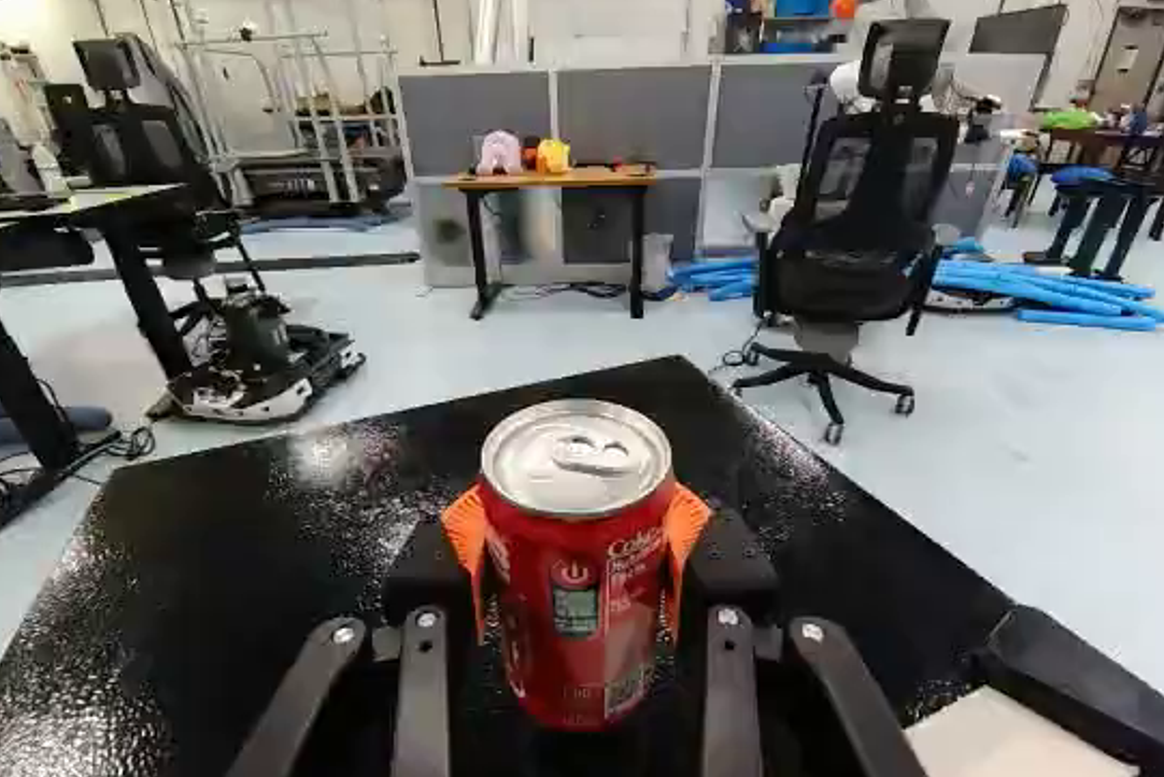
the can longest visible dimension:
117 millimetres
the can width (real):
52 millimetres
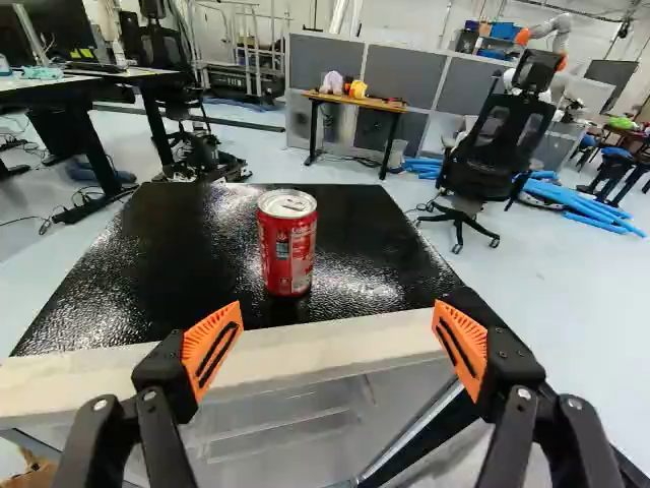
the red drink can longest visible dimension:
113 millimetres
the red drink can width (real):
53 millimetres
